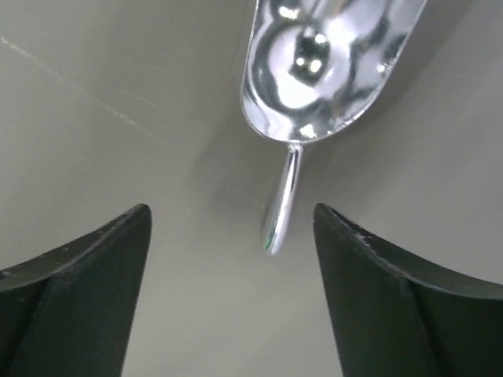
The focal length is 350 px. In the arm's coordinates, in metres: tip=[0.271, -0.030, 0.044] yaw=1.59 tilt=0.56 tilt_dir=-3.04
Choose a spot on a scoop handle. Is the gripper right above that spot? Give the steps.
Scoop handle: at (277, 221)
Spot straight below the gripper: (235, 186)
Gap right in the picture ≈ 0.022 m
Gap up in the picture ≈ -0.018 m
Picture right, in the arm's axes = (cos(yaw), sin(yaw)) = (cos(1.59), sin(1.59)) = (-0.019, 1.000)
Picture up, in the arm's axes = (-sin(yaw), cos(yaw)) = (-1.000, -0.019)
Move = gap right × picture right + gap up × picture up = 0.022 × (-0.019, 1.000) + (-0.018) × (-1.000, -0.019) = (0.018, 0.022) m
Goal = tip + move = (0.271, -0.030) + (0.018, 0.022) = (0.289, -0.008) m
Length of the move = √(0.018² + 0.022²) = 0.028 m
Lined up (within 0.02 m)? 0.028 ≥ 0.02, so no
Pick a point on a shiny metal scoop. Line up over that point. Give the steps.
Shiny metal scoop: at (338, 11)
Spot straight below the gripper: (235, 186)
Gap right in the picture ≈ 0.039 m
Gap up in the picture ≈ 0.080 m
Picture right, in the arm's axes = (cos(yaw), sin(yaw)) = (cos(1.59), sin(1.59)) = (-0.019, 1.000)
Picture up, in the arm's axes = (-sin(yaw), cos(yaw)) = (-1.000, -0.019)
Move = gap right × picture right + gap up × picture up = 0.039 × (-0.019, 1.000) + 0.080 × (-1.000, -0.019) = (-0.081, 0.037) m
Goal = tip + move = (0.271, -0.030) + (-0.081, 0.037) = (0.190, 0.007) m
Length of the move = √((-0.081)² + 0.037²) = 0.089 m
Lined up before the move (within 0.02 m)? 0.089 ≥ 0.02, so no
